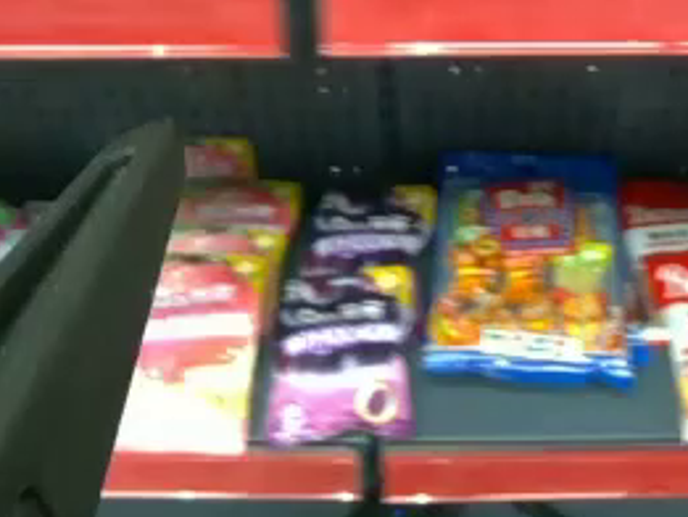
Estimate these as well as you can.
Question: Depth comparison between point (612, 48) and point (539, 484): which is farther?
Answer: Point (539, 484).

Question: what depth is point (446, 507) at
A rough figure will do.
Answer: Around 101 cm.

Question: Please give distance of point (539, 484) from point (473, 494). A rough figure will do.
Answer: Around 5 cm.

Question: Is point (233, 191) at a shallower depth than point (473, 494)?
Answer: No.

Question: How far is point (662, 159) from where the picture was taken? A rough figure will do.
Answer: Around 79 cm.

Question: How far is point (662, 159) to point (446, 507)? A rough figure will do.
Answer: Around 47 cm.

